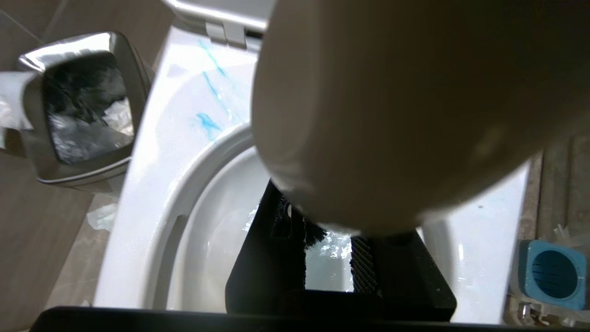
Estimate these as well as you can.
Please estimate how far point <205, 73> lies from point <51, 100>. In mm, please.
Straight line: 310 millimetres.
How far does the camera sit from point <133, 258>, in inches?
Approximately 10.7 inches.
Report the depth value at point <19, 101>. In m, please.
0.393 metres, roughly.
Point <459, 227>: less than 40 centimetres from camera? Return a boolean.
true
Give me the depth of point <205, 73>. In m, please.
0.314 metres from the camera.
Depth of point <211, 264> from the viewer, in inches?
Point <211, 264> sits about 14.7 inches away.
